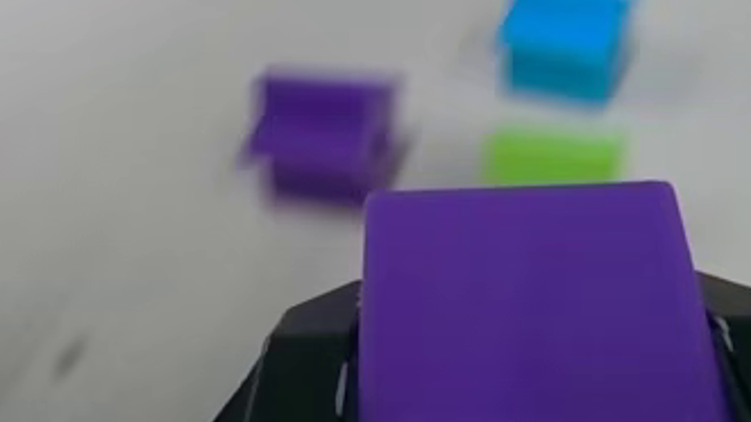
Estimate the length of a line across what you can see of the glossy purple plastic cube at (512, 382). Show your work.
Real size ≈ 2.9 cm
Edges: (359, 382), (722, 382)
Size in pixels = 722 - 359 = 363 px
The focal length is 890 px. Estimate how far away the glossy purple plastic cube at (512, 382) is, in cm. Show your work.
Depth = focal length · real size / size in pixels = 890 · 2.9 / 363 = 7.1 cm
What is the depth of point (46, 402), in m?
0.185
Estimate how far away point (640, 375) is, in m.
0.070
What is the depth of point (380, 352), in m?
0.073
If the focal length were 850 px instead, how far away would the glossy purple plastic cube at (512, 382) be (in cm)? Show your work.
Depth = focal length · real size / size in pixels = 850 · 2.9 / 363 = 6.8 cm
